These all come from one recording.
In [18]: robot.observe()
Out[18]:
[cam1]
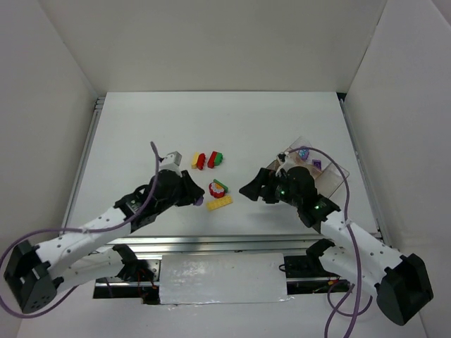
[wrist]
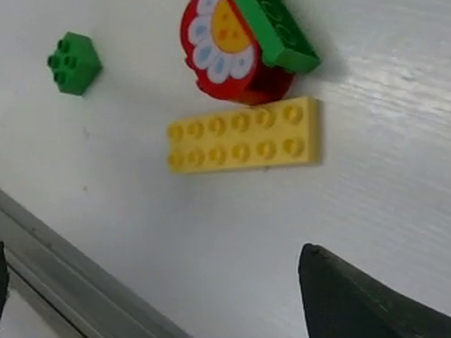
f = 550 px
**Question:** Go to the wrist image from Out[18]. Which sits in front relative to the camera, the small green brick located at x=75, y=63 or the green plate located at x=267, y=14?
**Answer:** The green plate.

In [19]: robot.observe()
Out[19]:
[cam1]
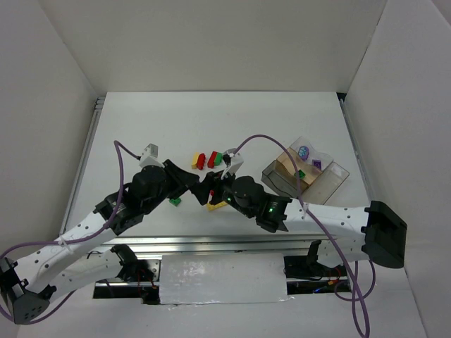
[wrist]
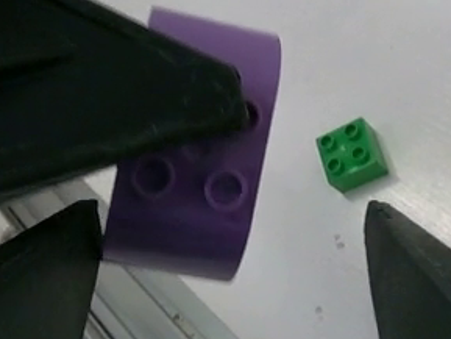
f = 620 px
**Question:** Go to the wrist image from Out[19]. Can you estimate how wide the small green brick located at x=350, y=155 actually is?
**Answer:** 36 mm.

